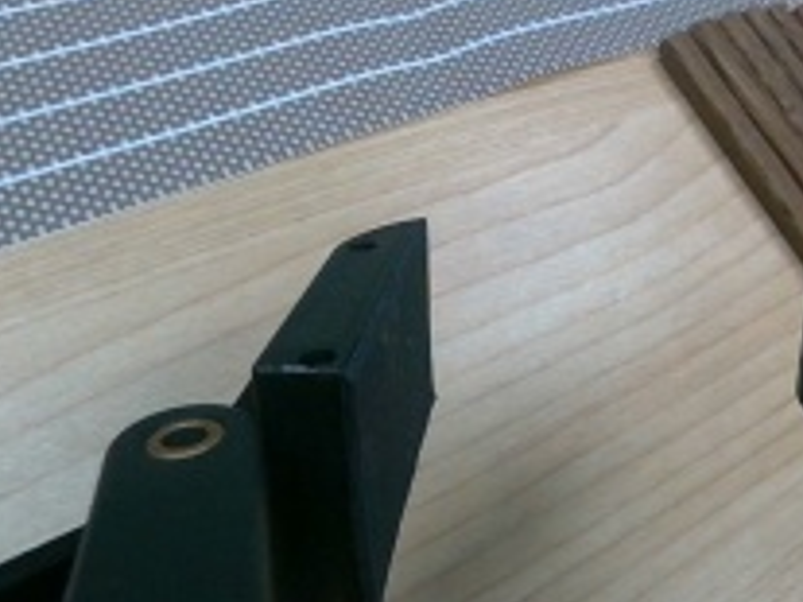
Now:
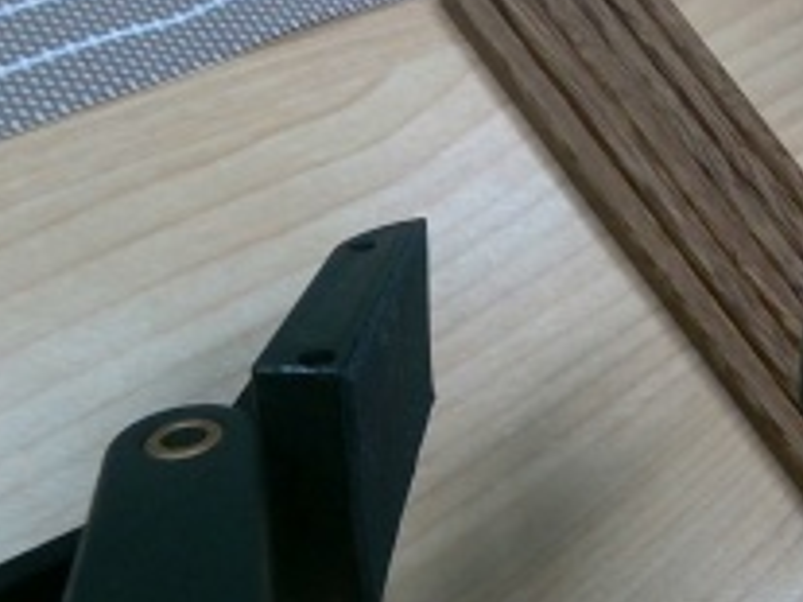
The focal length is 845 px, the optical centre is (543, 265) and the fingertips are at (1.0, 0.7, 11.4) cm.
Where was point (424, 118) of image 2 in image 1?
[653, 165]
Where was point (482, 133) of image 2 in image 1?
[702, 183]
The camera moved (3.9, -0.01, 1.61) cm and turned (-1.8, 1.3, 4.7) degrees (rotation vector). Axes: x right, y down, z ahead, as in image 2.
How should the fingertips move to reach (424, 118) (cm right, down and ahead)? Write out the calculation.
In image 1: (653, 165)
Lens distortion: small
Corrected for the turn = (653, 165) rotated by (1.8, -1.3, -4.7) degrees = (624, 130)
Shift in x = 624 − 424 = 200 px
Pixels from centre = 624 − 543 = 81 px
Depth = (focal length × move right − pixels from centre × move ahead) / shift = (845 × 3.9 − 81 × 1.61) / 200 = (3295.5 − 130.41) / 200 = 3165.09 / 200 = 15.8 cm
Right of the camera = (x − centre x) × depth / focal length = (424 − 543) × 15.8 / 845 = -2.2 cm
Down from the camera = (y − centre y) × depth / focal length = (118 − 265) × 15.8 / 845 = -2.7 cm
From the fingertips = (right, down, depth) − fingertips = (-2.2, -2.7, 15.8) − (1.0, 0.7, 11.4) = (-3.2, -3.4, 4.4) cm
Would the fingertips close on that exact spot? no
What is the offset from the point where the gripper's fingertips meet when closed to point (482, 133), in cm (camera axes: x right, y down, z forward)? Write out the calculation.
In image 1: (702, 183)
Lens distortion: small
Corrected for the turn = (702, 183) rotated by (1.8, -1.3, -4.7) degrees = (674, 145)
Shift in x = 674 − 482 = 192 px
Pixels from centre = 674 − 543 = 131 px
Depth = (focal length × move right − pixels from centre × move ahead) / shift = (845 × 3.9 − 131 × 1.61) / 192 = (3295.5 − 210.91) / 192 = 3084.59 / 192 = 16.1 cm
Right of the camera = (x − centre x) × depth / focal length = (482 − 543) × 16.1 / 845 = -1.2 cm
Down from the camera = (y − centre y) × depth / focal length = (133 − 265) × 16.1 / 845 = -2.5 cm
From the fingertips = (right, down, depth) − fingertips = (-1.2, -2.5, 16.1) − (1.0, 0.7, 11.4) = (-2.2, -3.2, 4.7) cm
Would the fingertips close on that exact spot? no
